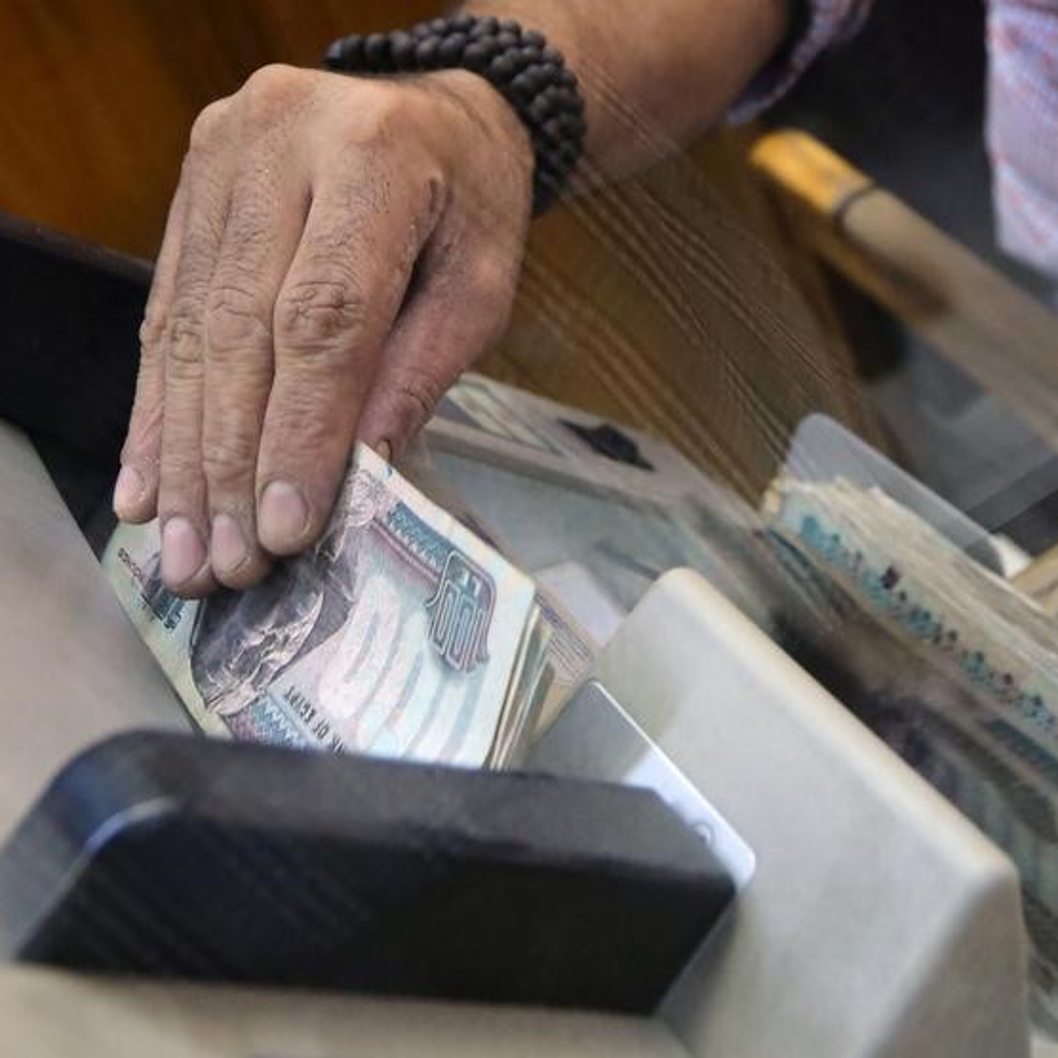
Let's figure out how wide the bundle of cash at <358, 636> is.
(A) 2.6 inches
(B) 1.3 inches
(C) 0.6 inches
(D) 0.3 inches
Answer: A
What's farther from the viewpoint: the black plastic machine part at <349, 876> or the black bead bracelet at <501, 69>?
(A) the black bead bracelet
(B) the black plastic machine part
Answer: A
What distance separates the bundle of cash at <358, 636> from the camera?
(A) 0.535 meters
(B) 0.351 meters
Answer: A
